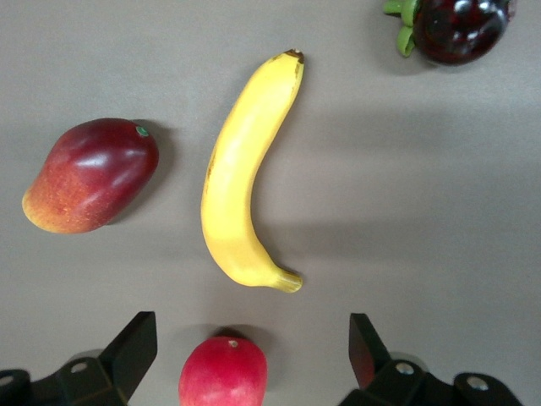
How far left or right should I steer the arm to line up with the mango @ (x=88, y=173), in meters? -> Roughly 0.12 m left.
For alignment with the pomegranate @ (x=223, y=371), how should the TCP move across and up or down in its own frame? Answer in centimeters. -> Move the gripper 3 cm left and 8 cm down.
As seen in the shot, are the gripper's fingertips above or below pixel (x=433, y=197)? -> The gripper's fingertips appear below pixel (x=433, y=197) in the shot.
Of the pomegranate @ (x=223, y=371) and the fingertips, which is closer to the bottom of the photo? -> The pomegranate @ (x=223, y=371) is nearer the bottom of the photo than the fingertips.
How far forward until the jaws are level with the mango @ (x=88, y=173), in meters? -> Something like 0.07 m.
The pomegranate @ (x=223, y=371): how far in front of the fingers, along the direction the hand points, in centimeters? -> Looks like 9 cm.
